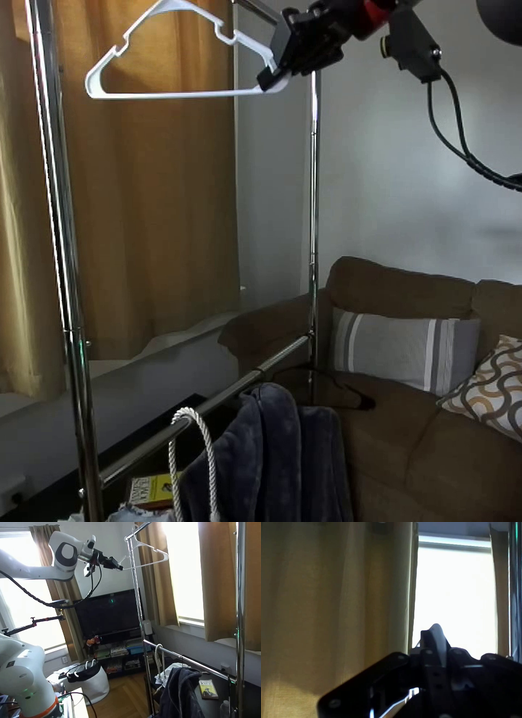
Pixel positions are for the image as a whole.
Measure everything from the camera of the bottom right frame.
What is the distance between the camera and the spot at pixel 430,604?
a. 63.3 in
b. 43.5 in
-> b
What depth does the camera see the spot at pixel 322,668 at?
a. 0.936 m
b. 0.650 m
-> a
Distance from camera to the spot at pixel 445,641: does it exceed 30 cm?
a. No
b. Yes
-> a
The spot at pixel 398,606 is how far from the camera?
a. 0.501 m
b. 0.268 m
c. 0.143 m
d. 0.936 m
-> d
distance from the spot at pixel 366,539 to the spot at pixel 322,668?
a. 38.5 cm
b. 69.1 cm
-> b
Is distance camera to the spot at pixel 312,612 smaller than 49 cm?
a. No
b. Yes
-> a
